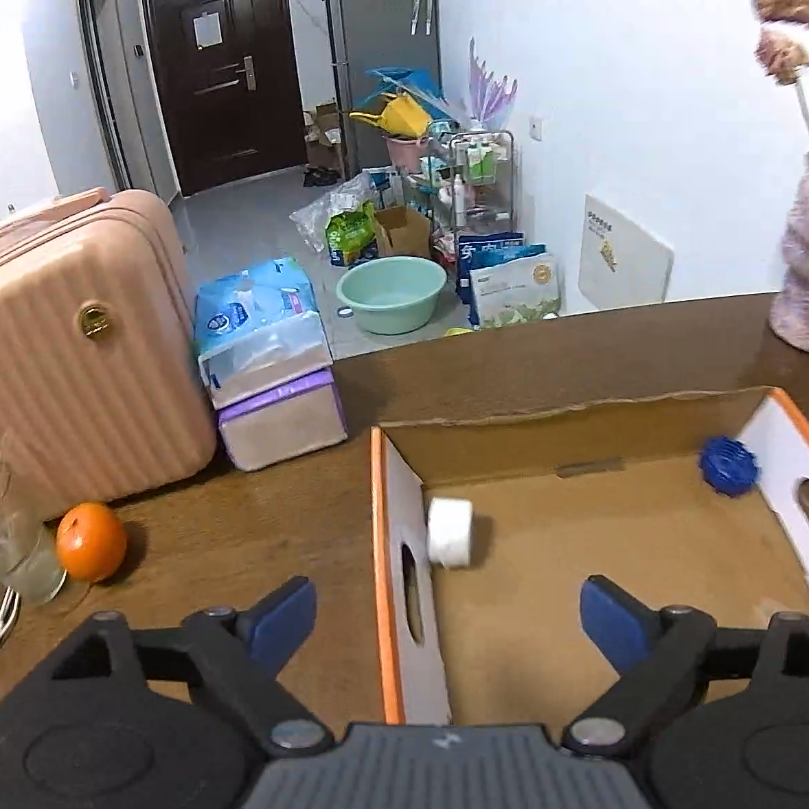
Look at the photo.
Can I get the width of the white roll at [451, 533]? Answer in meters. Around 0.028 meters across.
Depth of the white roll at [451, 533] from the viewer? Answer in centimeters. It's about 32.3 centimeters away.
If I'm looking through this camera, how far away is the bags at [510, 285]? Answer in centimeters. About 163.2 centimeters from the camera.
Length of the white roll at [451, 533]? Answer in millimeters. It's 46 millimeters long.
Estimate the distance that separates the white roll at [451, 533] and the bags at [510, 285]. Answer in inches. Close to 57.6 inches.
